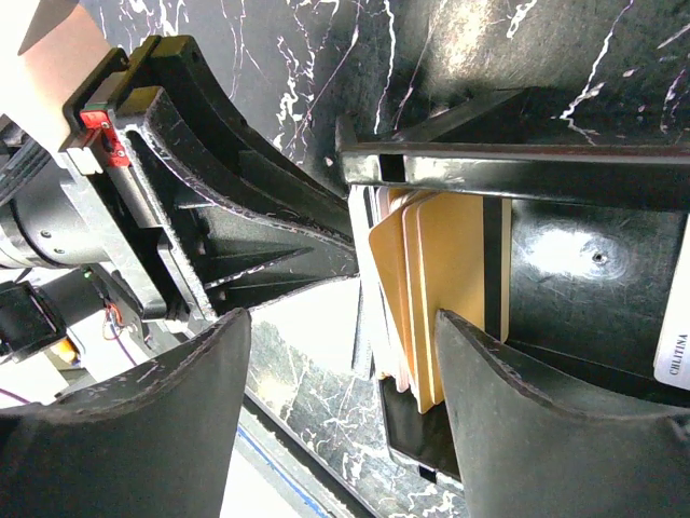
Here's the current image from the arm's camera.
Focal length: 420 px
Operator: Tell me how far it is between the point at x=141, y=352 and the deeper black tray seen at x=518, y=173. I need it in inches.
Robot: 24.8
Operator: what's the gap in depth from the deeper black tray seen at x=518, y=173 to the white printed card seen at x=674, y=335
I need it in inches.
Robot: 2.7
Operator: What distance separates the point at x=469, y=387 from the camera in inches?
Robot: 4.2
